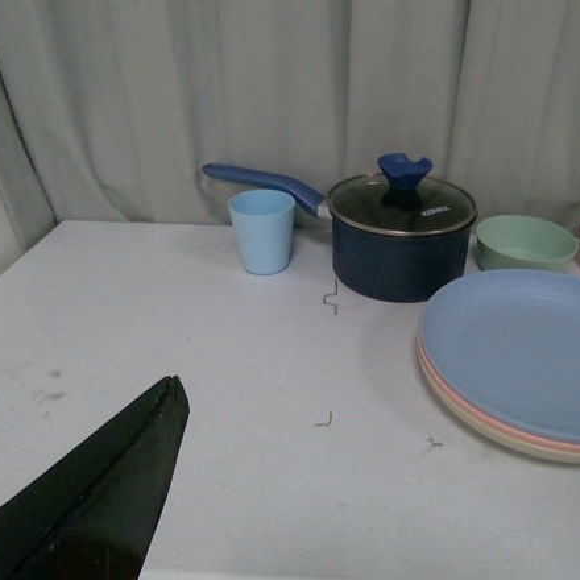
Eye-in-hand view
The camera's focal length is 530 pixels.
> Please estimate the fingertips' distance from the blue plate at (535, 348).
~443 mm.
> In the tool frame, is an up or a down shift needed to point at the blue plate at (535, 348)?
Down.
